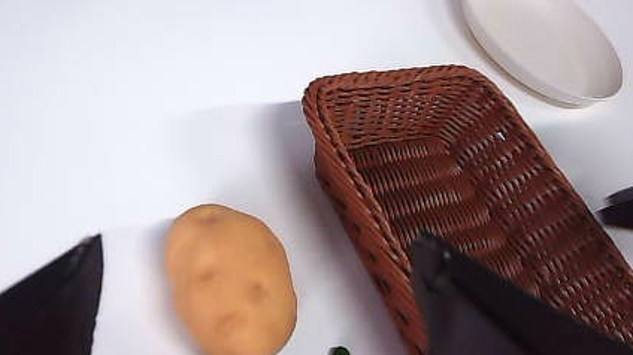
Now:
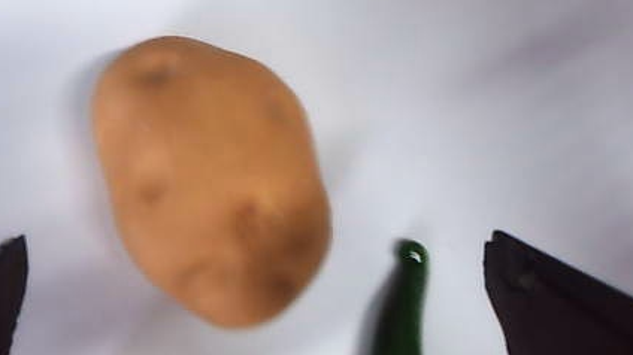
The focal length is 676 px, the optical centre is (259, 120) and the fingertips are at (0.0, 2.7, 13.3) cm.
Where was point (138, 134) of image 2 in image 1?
[199, 246]
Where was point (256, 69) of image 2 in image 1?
[261, 222]
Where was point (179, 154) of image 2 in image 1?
[223, 256]
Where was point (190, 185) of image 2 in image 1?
[227, 272]
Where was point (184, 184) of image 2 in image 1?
[224, 271]
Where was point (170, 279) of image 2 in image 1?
[213, 324]
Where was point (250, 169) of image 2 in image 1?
[260, 266]
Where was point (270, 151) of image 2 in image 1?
[270, 261]
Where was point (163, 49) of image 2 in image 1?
[212, 208]
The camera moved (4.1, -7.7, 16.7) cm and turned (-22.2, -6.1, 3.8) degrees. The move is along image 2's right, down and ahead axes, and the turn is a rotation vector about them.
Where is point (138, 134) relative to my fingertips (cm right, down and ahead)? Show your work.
Same point in image 1: (199, 246)
Lens distortion: small
Without the rotation = (199, 246) rotated by (22.2, 6.1, -3.8) degrees = (272, -18)
Parallax in y = -18 - 134 = -152 px
Pixels from centre = -18 - 120 = -138 px
Depth = (focal length * move down - pixels from centre * move ahead) / parallax = (676 * (-7.7) - (-138) * 16.7) / (-152) = (-5205.2 - (-2304.6)) / (-152) = -2900.6 / (-152) = 19.1 cm
Right of the camera = (x - centre x) * depth / focal length = (138 - 259) * 19.1 / 676 = -3.4 cm
Down from the camera = (y - centre y) * depth / focal length = (134 - 120) * 19.1 / 676 = 0.4 cm
Offset = (right, down, depth) - fingertips = (-3.4, 0.4, 19.1) - (0.0, 2.7, 13.3) = (-3.4, -2.3, 5.8) cm
Between the fingers? no
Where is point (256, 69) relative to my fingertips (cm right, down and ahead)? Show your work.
Same point in image 1: (261, 222)
Lens distortion: small
Without the rotation = (261, 222) rotated by (22.2, 6.1, -3.8) degrees = (333, -47)
Parallax in y = -47 - 69 = -116 px
Pixels from centre = -47 - 120 = -167 px
Depth = (focal length * move down - pixels from centre * move ahead) / parallax = (676 * (-7.7) - (-167) * 16.7) / (-116) = (-5205.2 - (-2788.9)) / (-116) = -2416.3 / (-116) = 20.8 cm
Right of the camera = (x - centre x) * depth / focal length = (256 - 259) * 20.8 / 676 = -0.1 cm
Down from the camera = (y - centre y) * depth / focal length = (69 - 120) * 20.8 / 676 = -1.6 cm
Offset = (right, down, depth) - fingertips = (-0.1, -1.6, 20.8) - (0.0, 2.7, 13.3) = (-0.1, -4.3, 7.5) cm
Between the fingers? no
